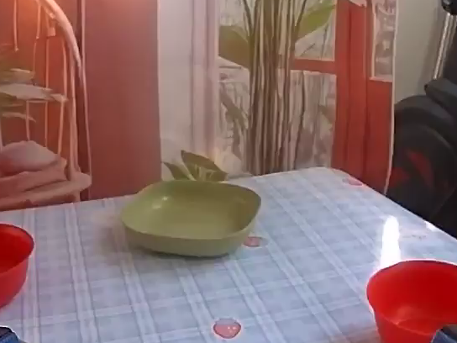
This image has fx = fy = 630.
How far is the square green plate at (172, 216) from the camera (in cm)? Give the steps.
Physical span: about 15.0 cm
Opposite edges: (120, 214), (253, 222)
Apparent span = sqrt((253 - 120)^2 + (222 - 214)^2) = 133 px
Depth = focal length * physical span / apparent span = 630 * 15.0 / 133 = 71.1 cm
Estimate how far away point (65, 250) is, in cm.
67.7
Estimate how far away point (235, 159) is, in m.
1.033
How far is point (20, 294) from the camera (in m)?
0.598
